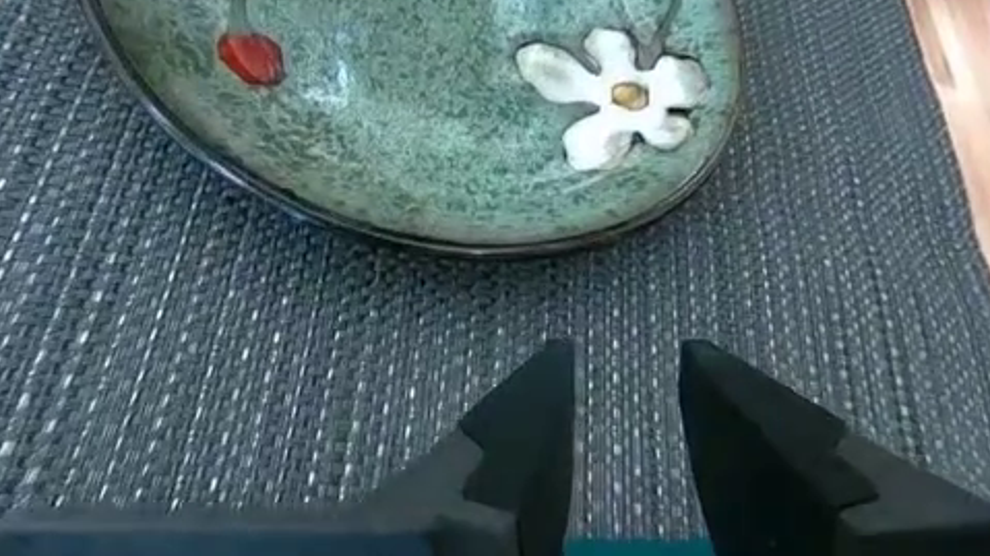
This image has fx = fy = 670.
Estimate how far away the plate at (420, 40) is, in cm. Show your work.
True size: about 18.9 cm
Opposite edges: (120, 65), (740, 65)
Apparent size = 740 - 120 = 620 px
Distance from the camera = focal length * true size / apparent size = 670 * 18.9 / 620 = 20.4 cm
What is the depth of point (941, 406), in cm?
24.2
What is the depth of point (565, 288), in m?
0.210
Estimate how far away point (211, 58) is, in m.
0.186
